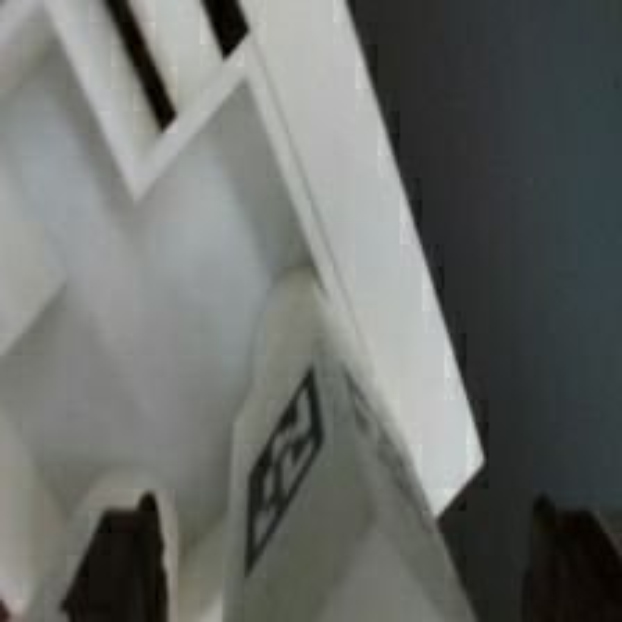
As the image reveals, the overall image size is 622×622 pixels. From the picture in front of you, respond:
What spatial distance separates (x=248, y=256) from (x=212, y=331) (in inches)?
0.70

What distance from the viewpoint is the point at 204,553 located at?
14.3 centimetres

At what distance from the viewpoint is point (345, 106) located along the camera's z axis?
108 millimetres

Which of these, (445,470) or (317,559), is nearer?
(317,559)

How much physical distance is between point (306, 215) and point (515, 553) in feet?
0.397

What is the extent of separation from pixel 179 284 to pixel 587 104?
13.6cm

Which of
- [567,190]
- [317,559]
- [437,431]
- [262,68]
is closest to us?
[317,559]

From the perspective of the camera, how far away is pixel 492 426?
6.32 inches

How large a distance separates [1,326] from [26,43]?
0.039 meters

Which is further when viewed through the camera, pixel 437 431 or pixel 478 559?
pixel 478 559

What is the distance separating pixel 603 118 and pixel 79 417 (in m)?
0.178

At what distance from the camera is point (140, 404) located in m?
0.140

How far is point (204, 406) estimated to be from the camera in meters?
0.143

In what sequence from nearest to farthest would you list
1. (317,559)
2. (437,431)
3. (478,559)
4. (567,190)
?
(317,559) → (437,431) → (567,190) → (478,559)

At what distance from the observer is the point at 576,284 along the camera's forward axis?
0.155 m

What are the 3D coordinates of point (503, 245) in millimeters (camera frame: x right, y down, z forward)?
(64, -11, 149)

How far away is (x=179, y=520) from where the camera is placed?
14.8cm

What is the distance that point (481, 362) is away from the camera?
0.510 ft

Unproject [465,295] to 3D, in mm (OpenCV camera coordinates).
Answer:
(51, -2, 150)

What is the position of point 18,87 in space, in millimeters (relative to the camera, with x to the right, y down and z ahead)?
(-82, -34, 120)

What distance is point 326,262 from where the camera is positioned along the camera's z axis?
11.3 centimetres

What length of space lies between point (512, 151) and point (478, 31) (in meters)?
0.025
